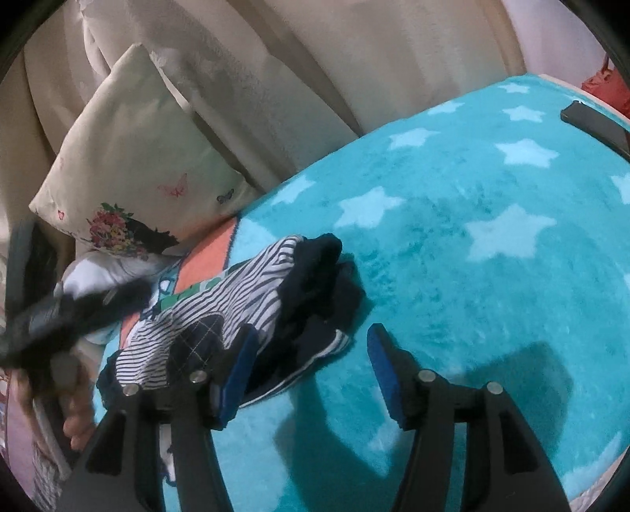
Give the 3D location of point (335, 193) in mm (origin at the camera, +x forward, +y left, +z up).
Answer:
(233, -22, 69)

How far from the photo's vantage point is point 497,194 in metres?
0.131

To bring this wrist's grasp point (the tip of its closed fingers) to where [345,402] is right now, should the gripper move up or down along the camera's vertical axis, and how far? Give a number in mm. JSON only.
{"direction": "down", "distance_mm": 37}

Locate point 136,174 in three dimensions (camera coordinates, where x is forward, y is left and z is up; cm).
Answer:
(23.3, 22.6, 11.4)

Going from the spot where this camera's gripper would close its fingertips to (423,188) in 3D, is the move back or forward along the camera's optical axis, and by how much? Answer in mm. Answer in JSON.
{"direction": "forward", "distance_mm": 45}

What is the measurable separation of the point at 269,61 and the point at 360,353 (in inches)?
12.03

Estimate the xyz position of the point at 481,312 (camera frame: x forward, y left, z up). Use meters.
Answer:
(0.101, -0.087, -0.025)

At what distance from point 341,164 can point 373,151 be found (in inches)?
1.60

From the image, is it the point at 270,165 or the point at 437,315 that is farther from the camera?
the point at 270,165

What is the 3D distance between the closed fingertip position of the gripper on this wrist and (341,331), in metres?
0.020

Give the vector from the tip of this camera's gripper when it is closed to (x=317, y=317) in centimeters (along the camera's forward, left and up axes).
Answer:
(1.9, -0.1, 0.4)

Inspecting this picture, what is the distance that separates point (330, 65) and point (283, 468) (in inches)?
14.90

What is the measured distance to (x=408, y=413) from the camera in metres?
0.061

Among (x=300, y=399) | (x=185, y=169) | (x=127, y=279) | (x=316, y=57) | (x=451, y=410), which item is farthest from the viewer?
(x=127, y=279)

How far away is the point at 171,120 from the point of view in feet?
0.663

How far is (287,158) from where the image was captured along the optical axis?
0.305m

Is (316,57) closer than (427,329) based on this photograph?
No

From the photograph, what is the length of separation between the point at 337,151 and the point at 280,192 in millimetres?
91

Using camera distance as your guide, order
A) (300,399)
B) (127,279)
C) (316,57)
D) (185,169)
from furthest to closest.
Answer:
1. (127,279)
2. (185,169)
3. (316,57)
4. (300,399)

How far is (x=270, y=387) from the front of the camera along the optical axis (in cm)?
14.1

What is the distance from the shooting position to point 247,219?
0.305m

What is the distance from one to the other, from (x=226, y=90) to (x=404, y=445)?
1.169 ft

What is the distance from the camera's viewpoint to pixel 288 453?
4.24 inches

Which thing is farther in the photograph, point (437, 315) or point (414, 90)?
point (414, 90)

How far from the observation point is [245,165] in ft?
1.010

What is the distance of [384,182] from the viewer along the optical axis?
20.4cm

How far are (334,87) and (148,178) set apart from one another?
0.861ft
